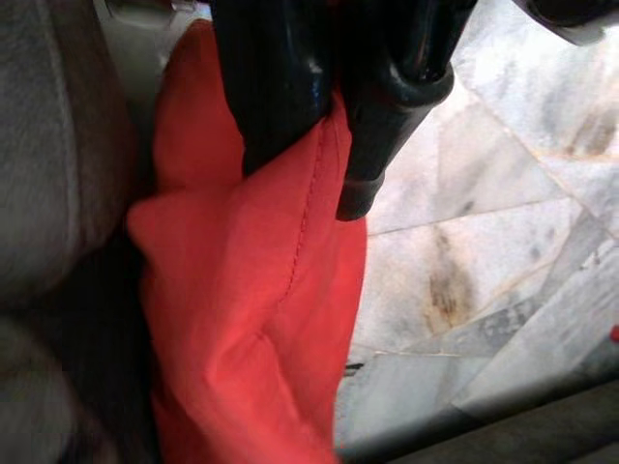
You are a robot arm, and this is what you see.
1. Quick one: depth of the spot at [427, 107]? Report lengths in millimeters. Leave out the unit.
62
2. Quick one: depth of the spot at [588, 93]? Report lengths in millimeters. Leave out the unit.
681
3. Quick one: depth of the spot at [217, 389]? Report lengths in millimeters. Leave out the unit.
74
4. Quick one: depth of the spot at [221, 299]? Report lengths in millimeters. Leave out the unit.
69
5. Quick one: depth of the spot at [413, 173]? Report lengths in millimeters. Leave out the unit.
639
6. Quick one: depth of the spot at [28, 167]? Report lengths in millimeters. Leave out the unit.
133
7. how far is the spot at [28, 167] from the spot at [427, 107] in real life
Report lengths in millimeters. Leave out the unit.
138
